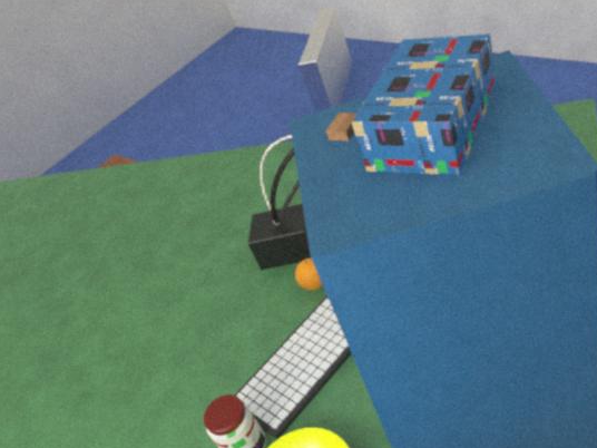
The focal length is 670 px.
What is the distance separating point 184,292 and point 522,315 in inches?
35.99

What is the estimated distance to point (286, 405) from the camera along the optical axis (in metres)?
1.165

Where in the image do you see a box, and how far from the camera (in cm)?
[427, 105], 66.5 cm

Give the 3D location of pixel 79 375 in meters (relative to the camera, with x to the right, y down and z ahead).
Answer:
(-0.449, 0.310, 1.407)

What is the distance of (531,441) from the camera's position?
0.892m

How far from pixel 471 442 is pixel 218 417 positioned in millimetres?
407

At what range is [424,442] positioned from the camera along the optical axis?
86.8 cm

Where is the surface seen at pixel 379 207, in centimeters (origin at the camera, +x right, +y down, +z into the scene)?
(8.2, -1.6, 67.5)

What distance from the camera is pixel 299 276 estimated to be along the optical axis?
1.348 meters

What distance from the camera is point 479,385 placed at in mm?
801

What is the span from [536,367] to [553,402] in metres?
0.085

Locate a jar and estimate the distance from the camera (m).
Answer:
[234, 429], 1.064 m

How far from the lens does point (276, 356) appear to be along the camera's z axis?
125.3 cm

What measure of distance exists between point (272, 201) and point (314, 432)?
0.481 meters

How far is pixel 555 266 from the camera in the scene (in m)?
0.687

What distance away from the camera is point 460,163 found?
67.2cm

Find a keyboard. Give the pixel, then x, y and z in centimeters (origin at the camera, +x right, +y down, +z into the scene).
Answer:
(296,371), at (-0.3, 26.5, 121.1)
